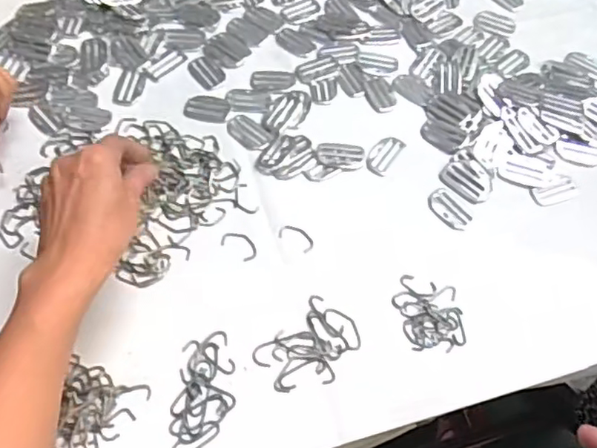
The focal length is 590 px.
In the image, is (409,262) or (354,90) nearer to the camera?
(409,262)

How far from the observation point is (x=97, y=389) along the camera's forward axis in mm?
464

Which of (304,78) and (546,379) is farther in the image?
(304,78)

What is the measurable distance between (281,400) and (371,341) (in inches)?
3.42

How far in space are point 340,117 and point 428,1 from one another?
0.650 feet

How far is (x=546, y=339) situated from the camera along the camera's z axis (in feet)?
1.57

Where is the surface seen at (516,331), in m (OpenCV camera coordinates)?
(0.185, 0.091, 0.484)

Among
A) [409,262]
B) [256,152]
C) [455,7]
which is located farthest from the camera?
[455,7]

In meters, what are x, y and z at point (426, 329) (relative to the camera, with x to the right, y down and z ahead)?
(0.108, 0.089, 0.486)

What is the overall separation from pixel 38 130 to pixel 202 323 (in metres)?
0.26

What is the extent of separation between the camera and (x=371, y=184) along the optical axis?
0.56m

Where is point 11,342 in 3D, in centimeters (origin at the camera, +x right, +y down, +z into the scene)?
(-16.4, 6.8, 34.9)

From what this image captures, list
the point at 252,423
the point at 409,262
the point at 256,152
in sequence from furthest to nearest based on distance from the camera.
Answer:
the point at 256,152
the point at 409,262
the point at 252,423

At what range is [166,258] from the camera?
0.52 metres

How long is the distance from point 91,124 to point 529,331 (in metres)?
0.45

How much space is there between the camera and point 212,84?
622mm

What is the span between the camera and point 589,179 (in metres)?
0.56

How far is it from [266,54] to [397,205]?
227mm

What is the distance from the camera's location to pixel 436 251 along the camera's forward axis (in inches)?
20.61

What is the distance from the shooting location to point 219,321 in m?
0.49

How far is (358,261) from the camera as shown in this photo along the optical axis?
1.707 ft

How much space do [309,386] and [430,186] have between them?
22.4 cm
